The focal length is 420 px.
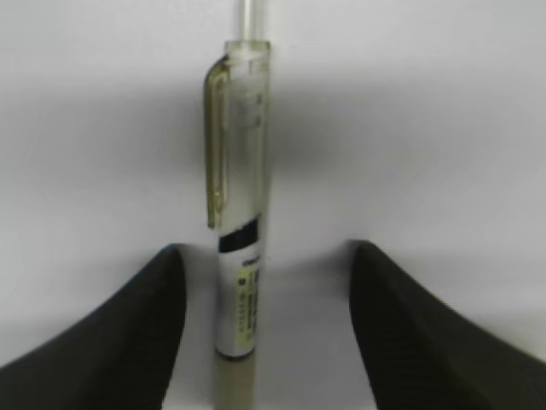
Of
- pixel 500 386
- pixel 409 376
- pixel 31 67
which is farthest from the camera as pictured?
pixel 31 67

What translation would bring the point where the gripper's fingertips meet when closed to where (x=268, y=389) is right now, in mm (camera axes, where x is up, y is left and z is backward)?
(-35, 1, -5)

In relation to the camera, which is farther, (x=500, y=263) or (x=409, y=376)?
(x=500, y=263)

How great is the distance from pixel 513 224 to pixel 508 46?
4.3 cm

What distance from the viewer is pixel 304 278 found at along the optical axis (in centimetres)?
11.5

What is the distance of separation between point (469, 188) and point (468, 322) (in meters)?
0.037

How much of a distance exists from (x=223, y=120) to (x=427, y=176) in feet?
0.171

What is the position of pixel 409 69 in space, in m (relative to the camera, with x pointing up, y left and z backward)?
(0.028, -0.031, -0.097)

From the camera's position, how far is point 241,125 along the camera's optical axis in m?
0.096

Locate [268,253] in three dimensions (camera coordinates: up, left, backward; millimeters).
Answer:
(-17, 2, -113)

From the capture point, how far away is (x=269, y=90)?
100 mm

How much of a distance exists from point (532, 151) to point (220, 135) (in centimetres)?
7.5

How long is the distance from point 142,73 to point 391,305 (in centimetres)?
7.7

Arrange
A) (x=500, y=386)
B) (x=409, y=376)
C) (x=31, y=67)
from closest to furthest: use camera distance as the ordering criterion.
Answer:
1. (x=500, y=386)
2. (x=409, y=376)
3. (x=31, y=67)

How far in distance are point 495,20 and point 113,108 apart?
9.0 centimetres

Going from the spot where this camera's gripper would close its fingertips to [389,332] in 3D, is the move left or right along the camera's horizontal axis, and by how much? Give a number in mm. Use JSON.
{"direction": "right", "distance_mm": 26}

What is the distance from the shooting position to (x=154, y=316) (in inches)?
3.65

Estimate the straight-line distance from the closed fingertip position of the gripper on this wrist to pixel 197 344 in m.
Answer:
0.029

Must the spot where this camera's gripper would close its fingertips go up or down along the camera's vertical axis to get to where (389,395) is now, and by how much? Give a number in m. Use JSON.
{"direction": "down", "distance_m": 0.020}

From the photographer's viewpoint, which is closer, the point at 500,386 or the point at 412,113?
the point at 500,386

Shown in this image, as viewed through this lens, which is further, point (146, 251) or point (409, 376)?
point (146, 251)

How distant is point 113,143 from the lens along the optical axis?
0.346 feet

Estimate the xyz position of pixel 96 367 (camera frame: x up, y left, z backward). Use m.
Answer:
(-0.028, 0.028, -0.066)

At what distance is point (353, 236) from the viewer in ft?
0.362

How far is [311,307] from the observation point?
0.117 metres

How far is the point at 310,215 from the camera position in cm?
10.9

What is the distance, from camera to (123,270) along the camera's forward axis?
0.381 ft
